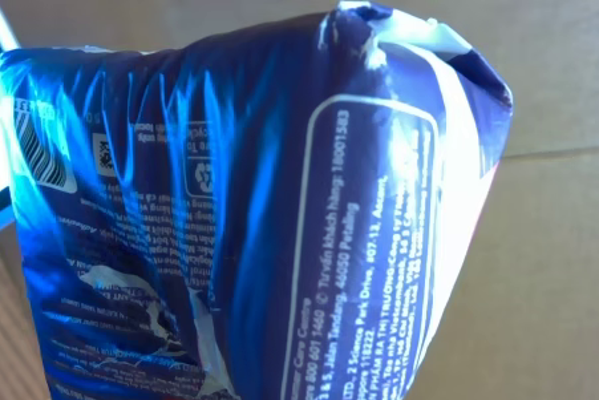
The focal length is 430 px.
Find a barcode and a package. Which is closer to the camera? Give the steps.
Barcode: pixel (48, 166), depth ≈ 10.5 cm
Package: pixel (253, 168), depth ≈ 6.4 cm
Compare the depths: 6.4 < 10.5
Answer: package
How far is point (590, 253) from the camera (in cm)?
27.3
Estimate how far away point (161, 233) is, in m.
0.090
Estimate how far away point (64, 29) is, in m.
0.215
